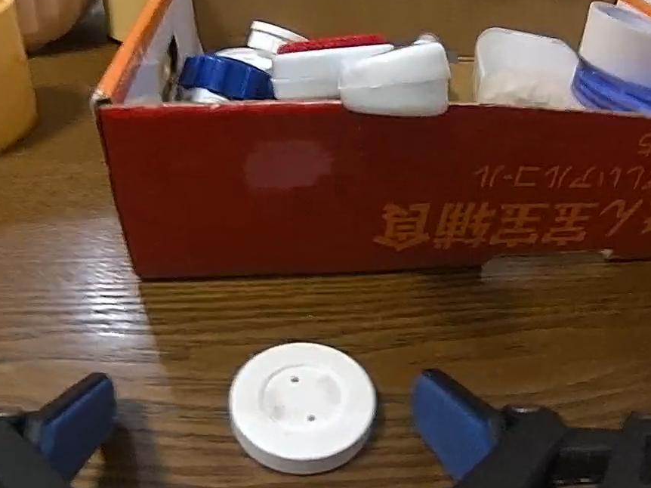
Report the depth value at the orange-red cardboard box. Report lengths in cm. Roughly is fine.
Approx. 18 centimetres.
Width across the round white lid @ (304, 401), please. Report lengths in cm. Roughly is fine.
Approx. 4 centimetres.
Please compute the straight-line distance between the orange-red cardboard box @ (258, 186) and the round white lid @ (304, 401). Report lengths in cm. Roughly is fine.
Approx. 7 centimetres.
